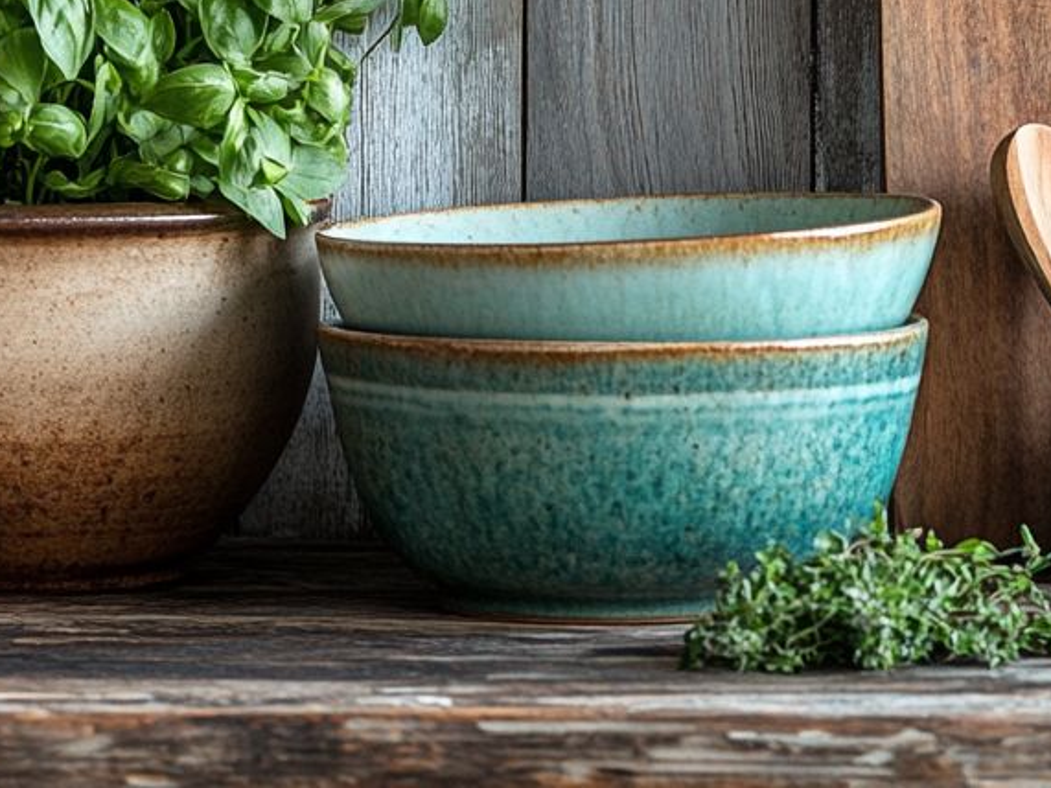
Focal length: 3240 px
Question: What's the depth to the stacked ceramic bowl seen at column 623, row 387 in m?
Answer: ~1.092 m

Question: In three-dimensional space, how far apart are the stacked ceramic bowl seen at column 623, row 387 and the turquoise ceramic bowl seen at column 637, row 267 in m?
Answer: ~0.041 m

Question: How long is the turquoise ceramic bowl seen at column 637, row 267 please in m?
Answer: ~0.206 m

